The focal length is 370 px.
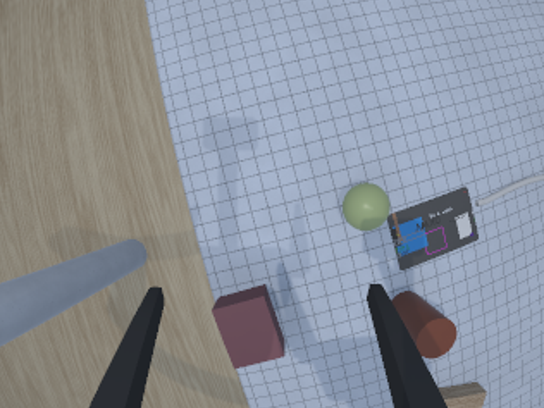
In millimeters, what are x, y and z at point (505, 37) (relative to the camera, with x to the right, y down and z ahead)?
(249, -167, 304)

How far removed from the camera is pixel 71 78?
1.002m

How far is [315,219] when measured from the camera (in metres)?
0.318

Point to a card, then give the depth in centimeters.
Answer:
[432,228], 31.6 centimeters

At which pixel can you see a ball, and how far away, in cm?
(365, 207), 27.7 cm

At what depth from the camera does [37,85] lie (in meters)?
1.005

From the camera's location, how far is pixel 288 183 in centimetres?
31.7

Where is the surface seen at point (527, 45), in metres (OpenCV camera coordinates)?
(0.280, -0.160, 0.304)

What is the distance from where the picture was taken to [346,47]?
30.9 cm

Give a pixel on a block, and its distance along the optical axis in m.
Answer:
[248, 327], 0.288 m

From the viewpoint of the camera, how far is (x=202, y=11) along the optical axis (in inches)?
12.17

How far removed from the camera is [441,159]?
1.027ft

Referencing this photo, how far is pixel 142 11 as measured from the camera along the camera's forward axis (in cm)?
98.6

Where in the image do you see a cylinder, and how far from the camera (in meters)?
(426,324), 0.245 meters
